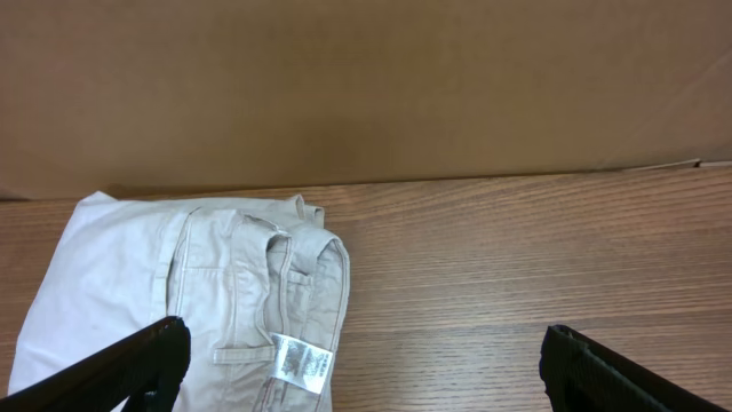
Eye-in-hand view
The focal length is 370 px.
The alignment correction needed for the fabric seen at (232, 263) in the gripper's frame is 0.120 m to the left and 0.119 m down.
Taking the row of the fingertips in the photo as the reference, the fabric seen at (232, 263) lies above it.
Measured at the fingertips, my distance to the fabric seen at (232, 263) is 0.264 m.
